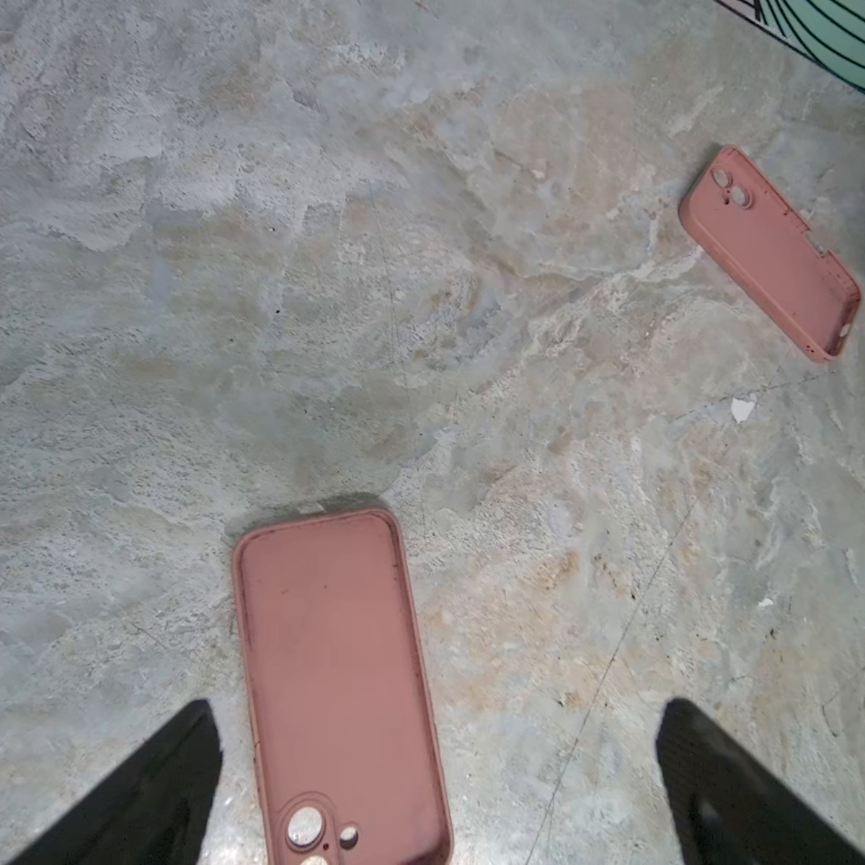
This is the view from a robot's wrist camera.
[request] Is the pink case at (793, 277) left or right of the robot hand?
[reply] Right
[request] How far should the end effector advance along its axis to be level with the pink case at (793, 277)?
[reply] ~29.6 cm
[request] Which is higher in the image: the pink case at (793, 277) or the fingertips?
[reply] The pink case at (793, 277)
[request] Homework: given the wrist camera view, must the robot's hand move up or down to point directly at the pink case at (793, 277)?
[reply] Up
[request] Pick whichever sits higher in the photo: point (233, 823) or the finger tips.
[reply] The finger tips
